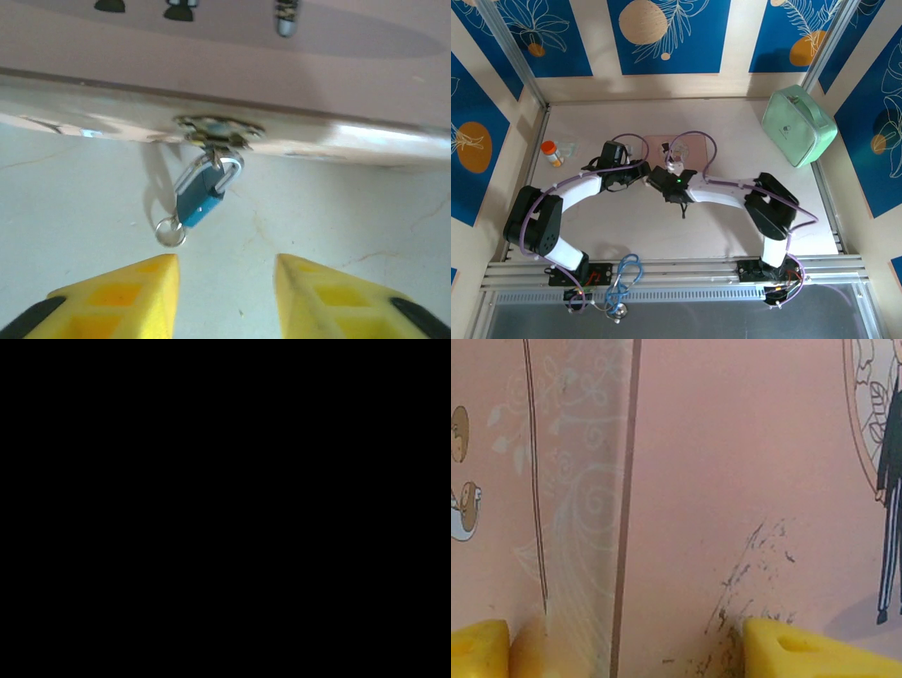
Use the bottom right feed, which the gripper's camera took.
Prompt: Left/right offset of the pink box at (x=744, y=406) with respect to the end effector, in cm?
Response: Something like 2.1 cm to the right.

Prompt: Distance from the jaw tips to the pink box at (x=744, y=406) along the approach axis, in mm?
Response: 17 mm or so.

